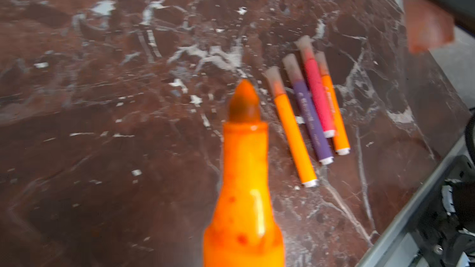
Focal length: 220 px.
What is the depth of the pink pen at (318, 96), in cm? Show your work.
Actual size ≈ 13.6 cm
Endpoints: (301, 37), (331, 137)
Size in pixels = √((331 − 301)² + (137 − 37)²) = 104 px
Depth = focal length × actual size / size in pixels = 220 × 13.6 / 104 = 28.8 cm
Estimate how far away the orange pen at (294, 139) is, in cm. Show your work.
Actual size ≈ 13.5 cm
Endpoints: (269, 68), (311, 186)
Size in pixels = √((311 − 269)² + (186 − 68)²) = 125 px
Depth = focal length × actual size / size in pixels = 220 × 13.5 / 125 = 23.8 cm
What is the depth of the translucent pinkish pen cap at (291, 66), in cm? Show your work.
Actual size ≈ 3.5 cm
Endpoints: (287, 55), (297, 81)
Size in pixels = √((297 − 287)² + (81 − 55)²) = 28 px
Depth = focal length × actual size / size in pixels = 220 × 3.5 / 28 = 27.5 cm
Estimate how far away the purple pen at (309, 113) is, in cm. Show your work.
Actual size ≈ 13.5 cm
Endpoints: (287, 55), (328, 164)
Size in pixels = √((328 − 287)² + (164 − 55)²) = 116 px
Depth = focal length × actual size / size in pixels = 220 × 13.5 / 116 = 25.6 cm
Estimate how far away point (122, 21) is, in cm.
21.7
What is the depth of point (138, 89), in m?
0.201
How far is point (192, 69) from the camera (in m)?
0.229
